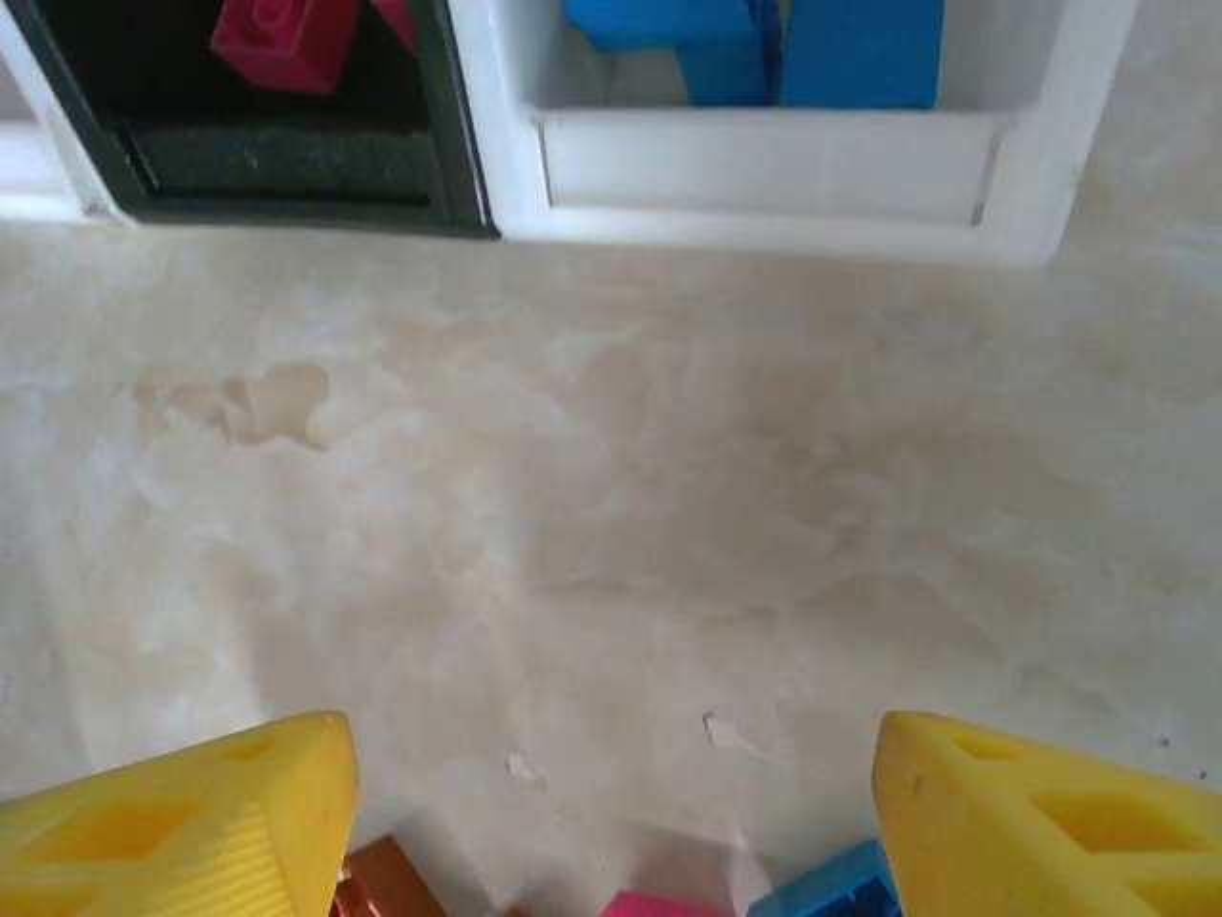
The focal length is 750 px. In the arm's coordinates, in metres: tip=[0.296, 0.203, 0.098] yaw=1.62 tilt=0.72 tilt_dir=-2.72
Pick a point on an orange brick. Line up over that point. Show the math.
Orange brick: at (382, 883)
Spot straight below the gripper: (727, 692)
Offset right in the image ≈ -0.082 m
Offset up in the image ≈ -0.044 m
Image right, in the arm's axes = (cos(yaw), sin(yaw)) = (cos(1.62), sin(1.62)) = (-0.049, 0.999)
Image up, in the arm's axes = (-sin(yaw), cos(yaw)) = (-0.999, -0.049)
Move = offset right · image right + offset up · image up = -0.082 · (-0.049, 0.999) + (-0.044) · (-0.999, -0.049) = (0.048, -0.080) m
Target = tip + move = (0.296, 0.203) + (0.048, -0.080) = (0.344, 0.123) m
Length of the move = √(0.048² + (-0.080)²) = 0.093 m
Lined up already (within 0.02 m)? 0.093 ≥ 0.02, so no
